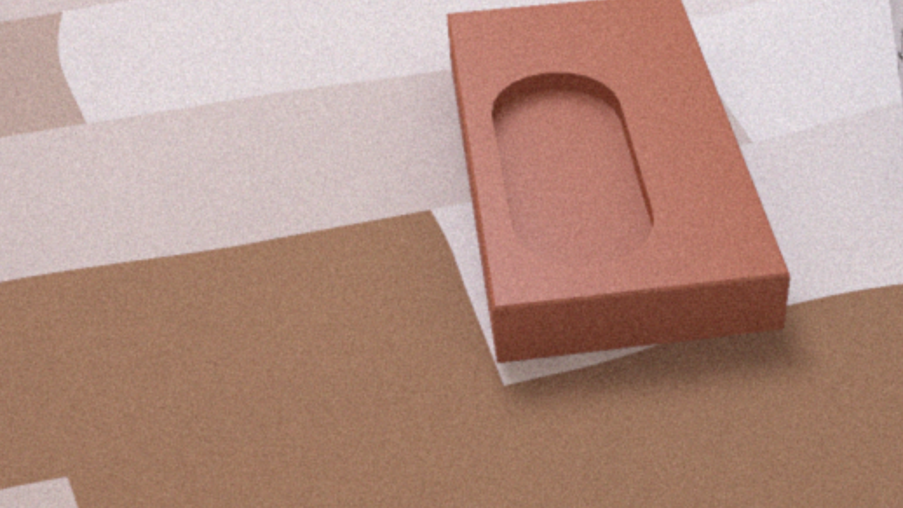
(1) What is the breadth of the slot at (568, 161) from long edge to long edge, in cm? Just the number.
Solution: 2.5
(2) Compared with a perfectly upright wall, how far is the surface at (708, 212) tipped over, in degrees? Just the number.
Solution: 90
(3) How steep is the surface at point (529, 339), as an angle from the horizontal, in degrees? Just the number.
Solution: 90
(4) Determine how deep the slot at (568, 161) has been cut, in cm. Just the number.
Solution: 0.4
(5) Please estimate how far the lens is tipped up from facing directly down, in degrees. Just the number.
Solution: 48
